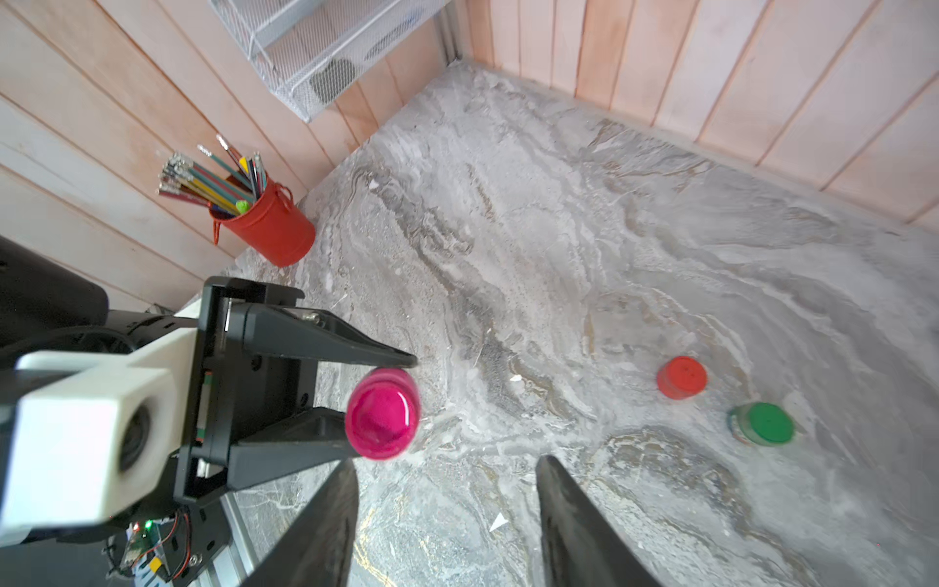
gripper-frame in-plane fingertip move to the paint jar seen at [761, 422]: 10.3 inches right; 5.1 inches down
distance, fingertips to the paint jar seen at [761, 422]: 12.7 inches
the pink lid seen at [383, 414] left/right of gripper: left
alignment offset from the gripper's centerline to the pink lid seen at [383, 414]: 1.3 inches left; 1.2 inches down
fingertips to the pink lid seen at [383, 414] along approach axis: 2.0 inches
